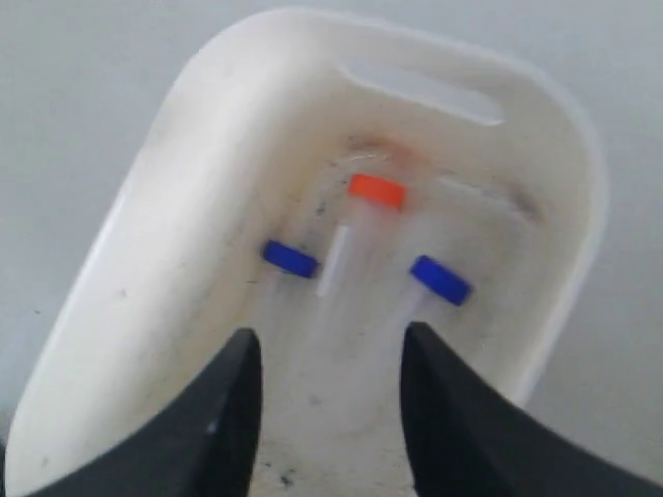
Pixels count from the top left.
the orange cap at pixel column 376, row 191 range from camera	31.6 cm
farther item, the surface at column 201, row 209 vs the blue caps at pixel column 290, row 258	the blue caps at pixel column 290, row 258
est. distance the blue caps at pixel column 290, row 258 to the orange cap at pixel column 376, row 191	6.9 cm
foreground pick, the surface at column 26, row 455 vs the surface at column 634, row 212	the surface at column 26, row 455
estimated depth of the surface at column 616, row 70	28.6 cm
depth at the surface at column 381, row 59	19.6 cm
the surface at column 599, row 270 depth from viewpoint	27.5 cm
